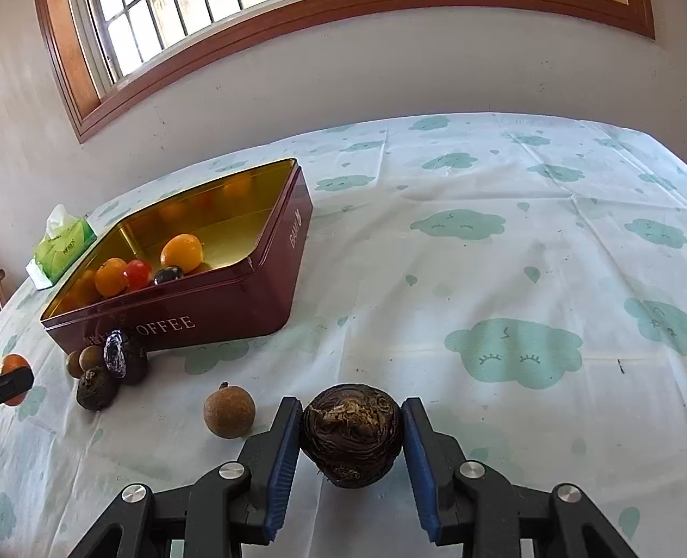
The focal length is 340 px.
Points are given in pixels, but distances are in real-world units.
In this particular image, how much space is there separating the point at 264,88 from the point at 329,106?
0.498ft

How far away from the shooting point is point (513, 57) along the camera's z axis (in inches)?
19.25

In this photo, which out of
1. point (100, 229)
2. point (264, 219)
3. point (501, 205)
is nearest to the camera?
point (501, 205)

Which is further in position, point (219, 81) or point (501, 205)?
point (219, 81)

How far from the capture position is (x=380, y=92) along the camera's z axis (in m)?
0.61

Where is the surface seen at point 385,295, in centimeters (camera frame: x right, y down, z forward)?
(2.5, 1.0, 19.7)

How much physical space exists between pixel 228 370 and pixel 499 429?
14.6cm

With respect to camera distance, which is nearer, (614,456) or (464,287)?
(614,456)

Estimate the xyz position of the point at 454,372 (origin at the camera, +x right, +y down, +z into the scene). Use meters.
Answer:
(0.051, 0.043, 0.144)

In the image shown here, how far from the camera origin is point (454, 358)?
15.1cm

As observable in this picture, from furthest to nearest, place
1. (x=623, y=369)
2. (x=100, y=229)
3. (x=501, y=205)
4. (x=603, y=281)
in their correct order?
(x=100, y=229) → (x=501, y=205) → (x=603, y=281) → (x=623, y=369)

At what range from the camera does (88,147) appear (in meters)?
0.79

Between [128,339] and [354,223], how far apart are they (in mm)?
192

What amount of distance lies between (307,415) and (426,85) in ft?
2.19

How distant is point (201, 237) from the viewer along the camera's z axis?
333 mm

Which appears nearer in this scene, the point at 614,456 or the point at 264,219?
the point at 614,456

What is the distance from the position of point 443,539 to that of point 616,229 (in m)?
0.27

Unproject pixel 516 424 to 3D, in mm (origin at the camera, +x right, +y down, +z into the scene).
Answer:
(73, 59, 117)

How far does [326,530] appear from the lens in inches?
3.94

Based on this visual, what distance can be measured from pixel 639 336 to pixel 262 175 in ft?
1.09

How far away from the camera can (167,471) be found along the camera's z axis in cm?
13.3

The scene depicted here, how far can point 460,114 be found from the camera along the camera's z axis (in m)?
0.49

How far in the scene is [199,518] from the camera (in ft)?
0.17
